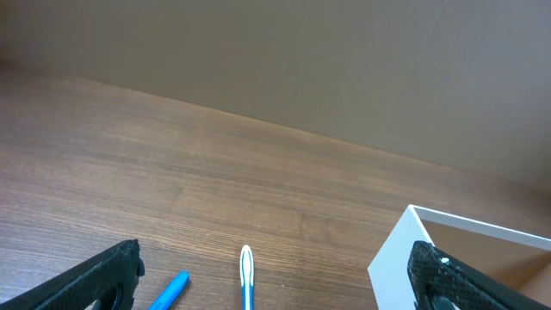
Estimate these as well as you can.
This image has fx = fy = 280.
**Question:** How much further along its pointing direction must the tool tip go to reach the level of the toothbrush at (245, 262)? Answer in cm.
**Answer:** Around 13.9 cm to go.

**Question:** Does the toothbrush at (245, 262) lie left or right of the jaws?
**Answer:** Looks like left.

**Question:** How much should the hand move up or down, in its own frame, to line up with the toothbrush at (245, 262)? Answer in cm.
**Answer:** Move the gripper 15.3 cm down.

